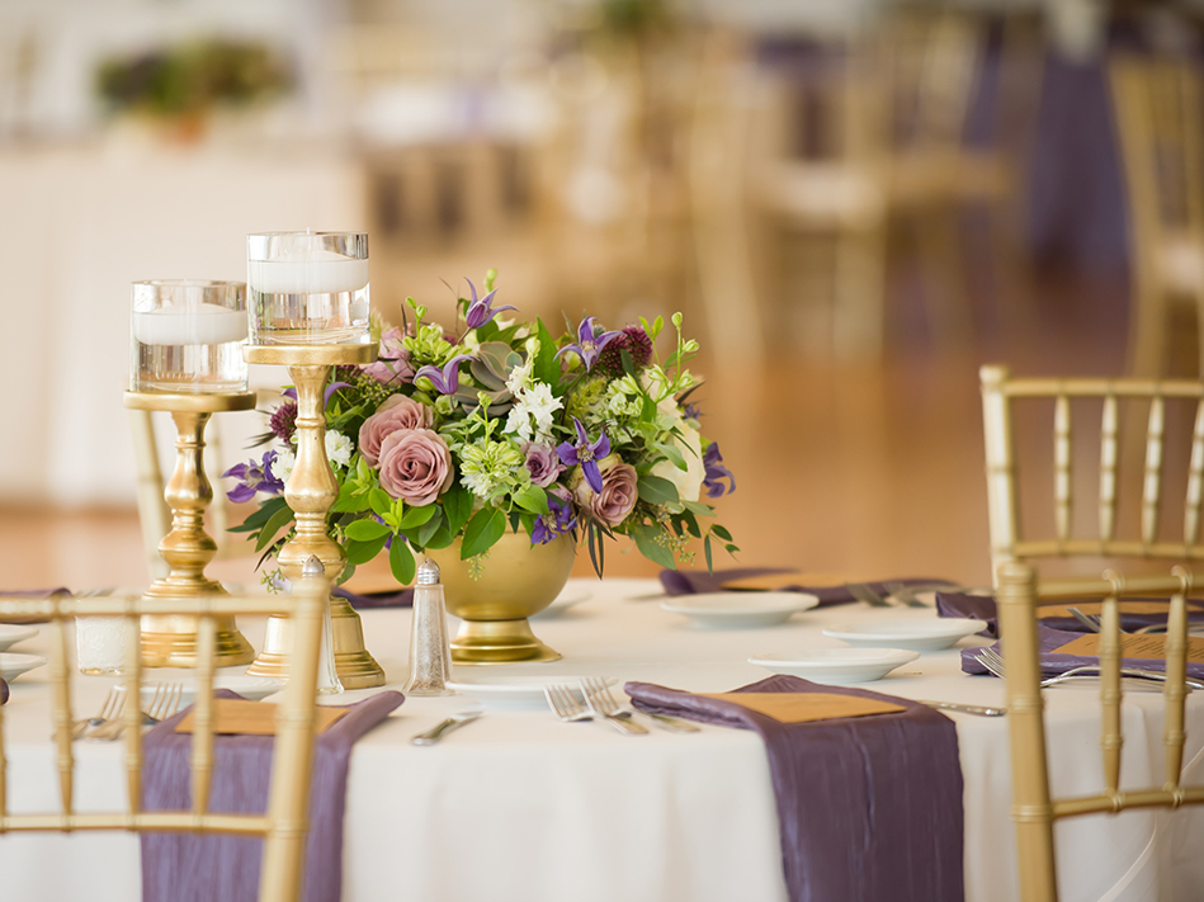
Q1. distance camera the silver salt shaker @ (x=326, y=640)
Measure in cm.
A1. approximately 187.6 cm

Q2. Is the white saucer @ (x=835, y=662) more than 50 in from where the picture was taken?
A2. yep

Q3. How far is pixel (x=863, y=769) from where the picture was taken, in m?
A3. approximately 1.701 m

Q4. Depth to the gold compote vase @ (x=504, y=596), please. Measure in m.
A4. approximately 1.963 m

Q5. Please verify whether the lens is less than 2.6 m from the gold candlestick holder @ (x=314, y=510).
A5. yep

